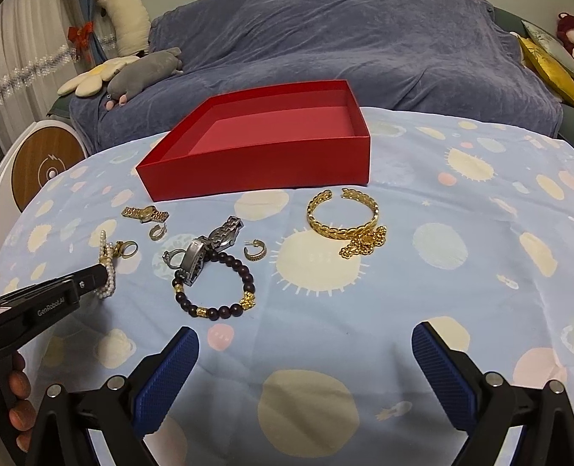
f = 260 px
Q: What depth would a depth sensor at the camera report for the spot at pixel <253, 138>? (Unit: centimeters) No need to be exact.
A: 35
Q: How far does the spot at pixel <466, 360> lie from the point of view of this shot? (Unit: centimeters) No need to be exact.
A: 7
Q: How far back from the lens is the spot at pixel <237, 302>? (Unit: centimeters) No need to be exact.
A: 17
Q: between the spot at pixel <218, 112> and the spot at pixel <107, 318> which is further from camera
A: spot at pixel <218, 112>
